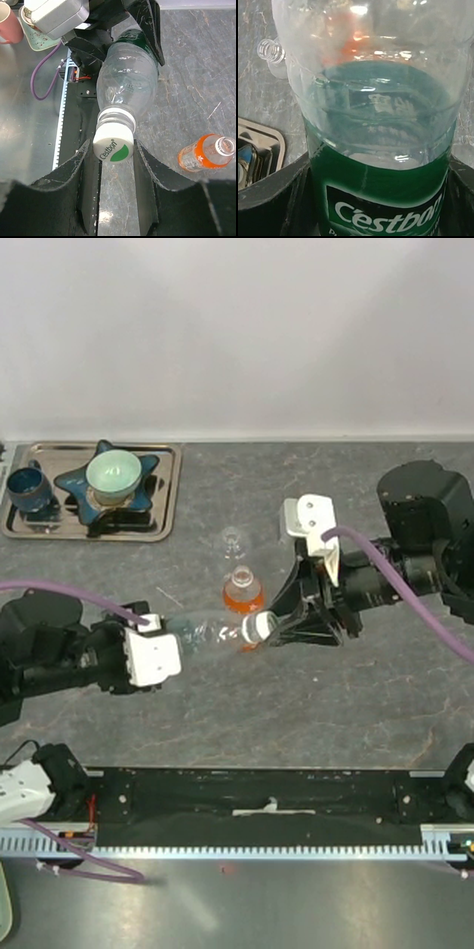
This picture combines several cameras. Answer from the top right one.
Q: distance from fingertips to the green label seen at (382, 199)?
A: 7.0 centimeters
